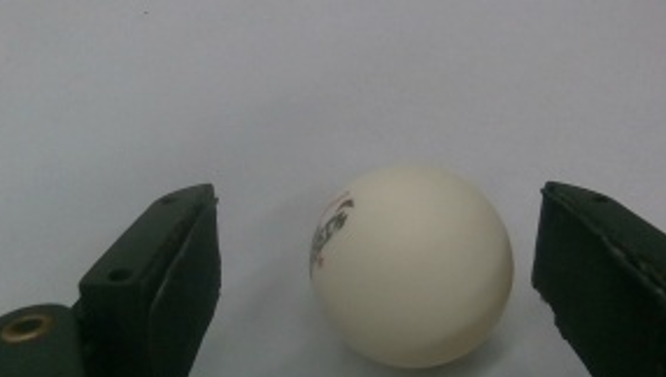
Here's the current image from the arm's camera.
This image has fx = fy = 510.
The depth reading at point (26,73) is 15.9cm.
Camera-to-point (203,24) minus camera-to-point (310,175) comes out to 3.7cm.
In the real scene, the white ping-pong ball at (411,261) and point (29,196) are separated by 10.9cm, point to point.
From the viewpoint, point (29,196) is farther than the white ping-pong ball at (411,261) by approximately 5.8cm.
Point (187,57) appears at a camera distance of 16.6cm.
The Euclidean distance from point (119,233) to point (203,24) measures 8.5cm.
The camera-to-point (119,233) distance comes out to 12.7cm.
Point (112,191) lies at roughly 13.4cm from the camera.
